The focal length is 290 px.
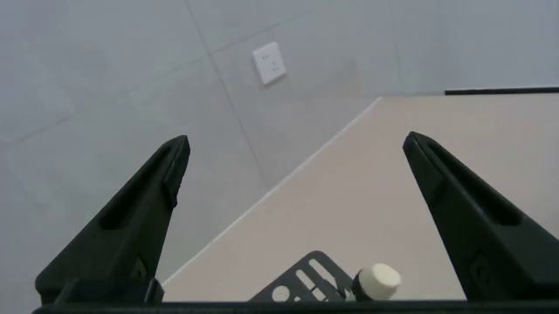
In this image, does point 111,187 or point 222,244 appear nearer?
point 111,187

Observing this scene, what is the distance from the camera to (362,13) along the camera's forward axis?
3.098 ft

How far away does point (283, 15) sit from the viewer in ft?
2.380

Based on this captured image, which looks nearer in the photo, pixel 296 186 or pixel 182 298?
pixel 182 298

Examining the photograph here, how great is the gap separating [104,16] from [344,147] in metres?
0.668

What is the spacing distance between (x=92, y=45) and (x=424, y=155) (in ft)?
1.834

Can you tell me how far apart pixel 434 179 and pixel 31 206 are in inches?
22.84

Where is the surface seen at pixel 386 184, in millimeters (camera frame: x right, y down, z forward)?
(272, 54, 692)

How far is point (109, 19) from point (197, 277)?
53.5 cm

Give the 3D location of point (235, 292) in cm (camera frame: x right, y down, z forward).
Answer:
(-8.0, 25.6, 55.3)

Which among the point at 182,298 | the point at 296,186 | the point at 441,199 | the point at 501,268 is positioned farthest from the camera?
the point at 296,186

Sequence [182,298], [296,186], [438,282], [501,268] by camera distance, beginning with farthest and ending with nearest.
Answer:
[296,186] → [182,298] → [438,282] → [501,268]

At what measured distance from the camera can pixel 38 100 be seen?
44.5 cm

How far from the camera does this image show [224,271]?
24.16 inches

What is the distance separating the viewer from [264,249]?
635 millimetres

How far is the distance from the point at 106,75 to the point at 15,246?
316 mm

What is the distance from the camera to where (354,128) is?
0.935 metres

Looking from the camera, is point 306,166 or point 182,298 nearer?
point 182,298

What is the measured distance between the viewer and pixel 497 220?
8.3 centimetres

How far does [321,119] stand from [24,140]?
0.699 m

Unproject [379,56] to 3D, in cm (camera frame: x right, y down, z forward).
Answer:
(38.7, -39.8, 104.4)

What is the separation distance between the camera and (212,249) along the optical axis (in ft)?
2.229

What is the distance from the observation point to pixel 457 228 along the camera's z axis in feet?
0.303
